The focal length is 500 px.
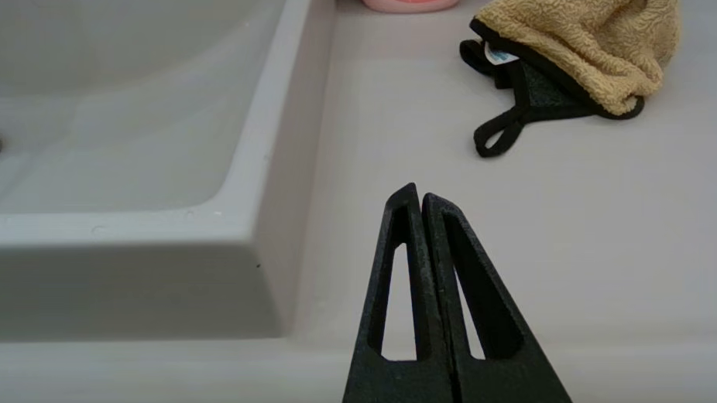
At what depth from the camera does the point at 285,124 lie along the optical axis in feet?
0.779

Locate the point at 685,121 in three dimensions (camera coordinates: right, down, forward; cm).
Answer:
(20.3, -5.0, 29.9)

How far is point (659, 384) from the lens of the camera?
0.572 feet

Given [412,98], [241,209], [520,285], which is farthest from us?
[412,98]

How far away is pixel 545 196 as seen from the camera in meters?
0.259

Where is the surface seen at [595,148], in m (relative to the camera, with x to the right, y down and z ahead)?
(0.139, -0.031, 0.285)

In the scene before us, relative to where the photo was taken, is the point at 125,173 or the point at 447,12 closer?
the point at 125,173

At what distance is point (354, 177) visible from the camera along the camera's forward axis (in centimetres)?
28.1

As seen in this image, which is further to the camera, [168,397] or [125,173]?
[125,173]

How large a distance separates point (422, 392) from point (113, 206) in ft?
0.945

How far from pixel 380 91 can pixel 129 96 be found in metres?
0.221

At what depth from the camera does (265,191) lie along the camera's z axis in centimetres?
19.8

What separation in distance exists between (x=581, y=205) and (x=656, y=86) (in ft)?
0.374

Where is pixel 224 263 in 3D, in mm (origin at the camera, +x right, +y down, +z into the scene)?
(-48, 22, 181)

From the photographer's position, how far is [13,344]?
0.207 meters

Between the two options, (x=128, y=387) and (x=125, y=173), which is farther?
(x=125, y=173)

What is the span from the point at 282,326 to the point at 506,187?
141 millimetres

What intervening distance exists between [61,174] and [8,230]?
205mm

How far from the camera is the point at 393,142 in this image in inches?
11.84

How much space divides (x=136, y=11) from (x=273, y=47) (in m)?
0.196

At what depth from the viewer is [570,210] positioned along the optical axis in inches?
9.90

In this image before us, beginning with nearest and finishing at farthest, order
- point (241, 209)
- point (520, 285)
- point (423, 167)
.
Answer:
point (241, 209) < point (520, 285) < point (423, 167)

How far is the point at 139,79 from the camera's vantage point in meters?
0.428
